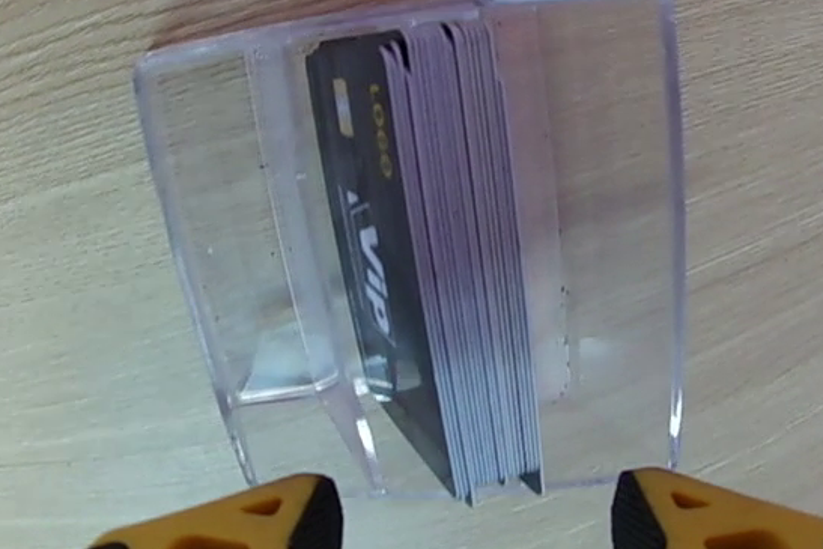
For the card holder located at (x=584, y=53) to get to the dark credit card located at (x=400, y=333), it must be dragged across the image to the left.
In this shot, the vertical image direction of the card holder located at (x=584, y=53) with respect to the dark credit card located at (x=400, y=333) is up.
